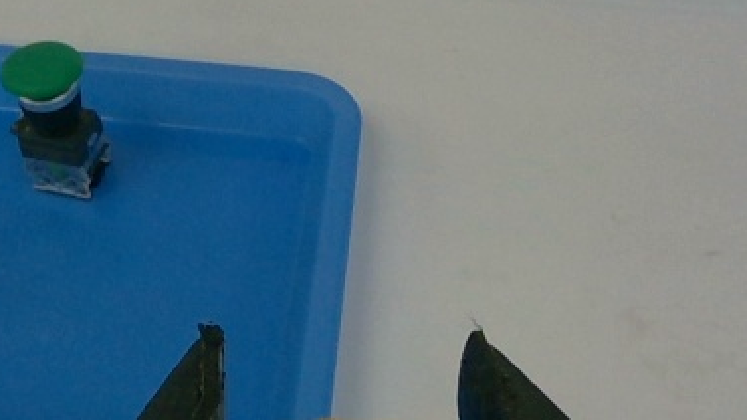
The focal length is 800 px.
- How wide does the hand have to open to take the green button @ (x=42, y=68)? (in cm) No need to be exact. Format: JSON
- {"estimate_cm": 4}
- Give the depth of the green button @ (x=42, y=68) relative to the camera. (in cm) No need to be exact. Format: JSON
- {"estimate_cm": 37}
